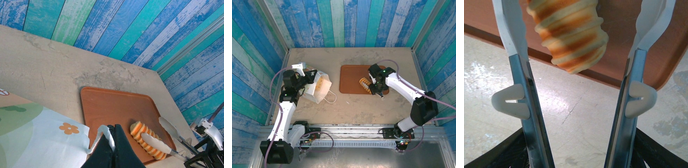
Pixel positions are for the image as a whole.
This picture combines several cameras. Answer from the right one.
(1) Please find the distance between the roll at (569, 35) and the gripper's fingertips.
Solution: approx. 7.5 cm
